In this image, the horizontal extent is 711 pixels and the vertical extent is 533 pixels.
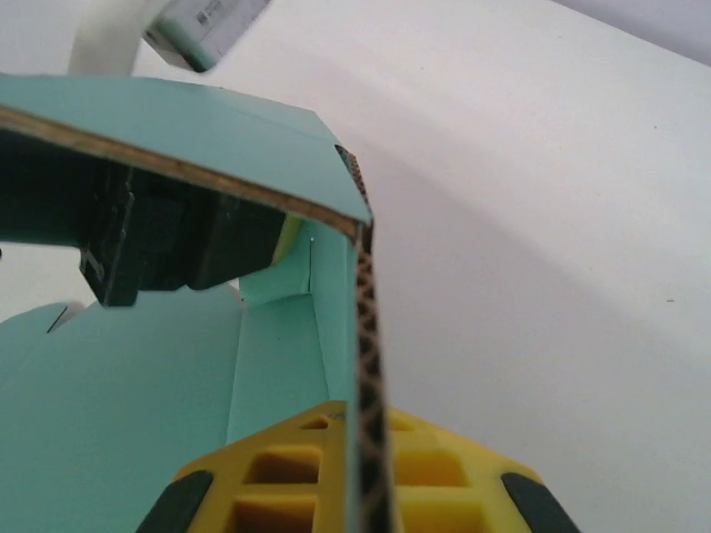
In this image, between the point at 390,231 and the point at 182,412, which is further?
the point at 390,231

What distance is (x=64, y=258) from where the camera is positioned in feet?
0.934

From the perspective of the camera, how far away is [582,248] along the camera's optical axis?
0.946 feet

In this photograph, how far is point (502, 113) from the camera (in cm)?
35.7

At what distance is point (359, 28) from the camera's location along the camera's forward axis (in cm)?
42.3

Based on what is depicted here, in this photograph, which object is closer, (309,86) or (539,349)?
(539,349)

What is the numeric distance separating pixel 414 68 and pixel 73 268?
31.6 cm

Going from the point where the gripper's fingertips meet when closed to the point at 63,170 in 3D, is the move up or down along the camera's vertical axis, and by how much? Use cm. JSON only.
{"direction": "up", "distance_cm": 6.9}

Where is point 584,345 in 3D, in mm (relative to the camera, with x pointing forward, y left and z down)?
(253, -133, 47)

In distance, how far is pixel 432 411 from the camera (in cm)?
23.5

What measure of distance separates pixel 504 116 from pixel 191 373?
304 millimetres

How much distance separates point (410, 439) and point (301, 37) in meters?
0.428

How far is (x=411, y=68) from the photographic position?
38.9cm

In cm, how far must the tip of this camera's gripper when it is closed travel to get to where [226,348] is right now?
16.2

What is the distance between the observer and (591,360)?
24.8cm

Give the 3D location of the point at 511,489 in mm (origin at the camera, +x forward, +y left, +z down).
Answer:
(60, -22, 31)

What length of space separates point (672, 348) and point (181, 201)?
0.276 metres

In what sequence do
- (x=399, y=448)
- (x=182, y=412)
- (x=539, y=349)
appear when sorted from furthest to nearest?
1. (x=539, y=349)
2. (x=182, y=412)
3. (x=399, y=448)

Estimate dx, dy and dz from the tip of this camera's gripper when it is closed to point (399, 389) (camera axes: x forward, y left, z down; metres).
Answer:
(0.147, -0.022, 0.033)

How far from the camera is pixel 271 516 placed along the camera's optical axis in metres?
0.061

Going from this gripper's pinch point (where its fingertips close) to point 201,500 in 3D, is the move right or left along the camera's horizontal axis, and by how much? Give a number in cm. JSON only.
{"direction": "left", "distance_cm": 2.2}

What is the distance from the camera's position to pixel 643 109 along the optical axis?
35.9 cm

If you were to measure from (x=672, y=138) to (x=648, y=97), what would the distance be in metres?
0.050

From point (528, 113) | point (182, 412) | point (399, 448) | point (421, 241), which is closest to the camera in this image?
point (399, 448)

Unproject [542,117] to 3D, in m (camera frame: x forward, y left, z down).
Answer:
(0.354, -0.152, -0.122)

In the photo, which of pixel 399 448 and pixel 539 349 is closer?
pixel 399 448

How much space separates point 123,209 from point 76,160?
2.3cm
